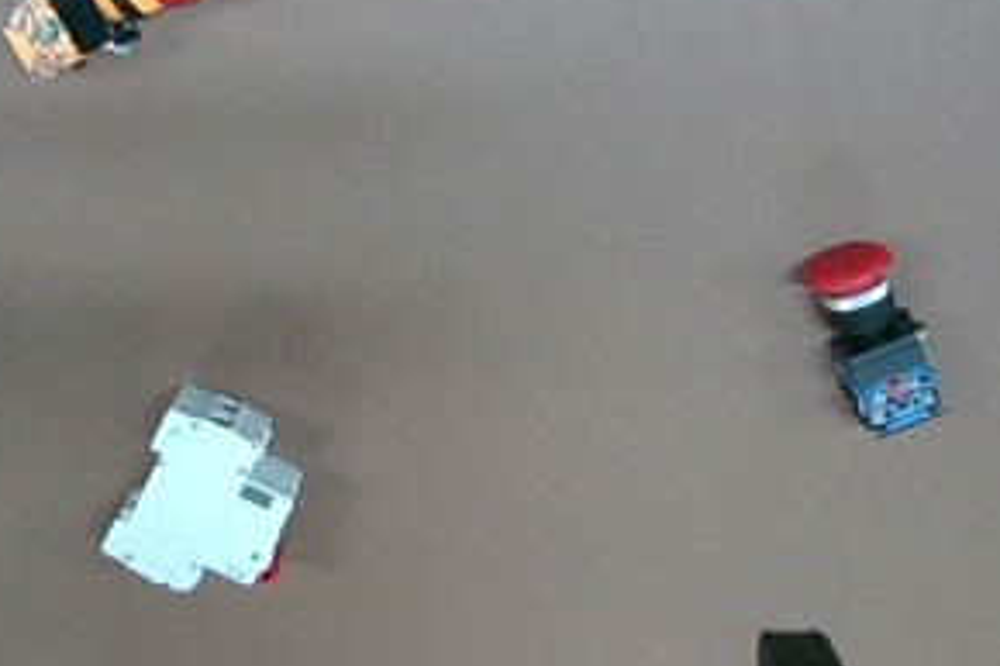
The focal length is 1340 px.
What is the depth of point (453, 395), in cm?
59.4
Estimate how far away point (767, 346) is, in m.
0.587
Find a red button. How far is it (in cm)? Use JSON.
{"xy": [846, 270], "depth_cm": 55.2}
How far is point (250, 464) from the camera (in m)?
0.566
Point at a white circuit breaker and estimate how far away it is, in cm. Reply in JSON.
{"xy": [212, 512], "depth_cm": 56.7}
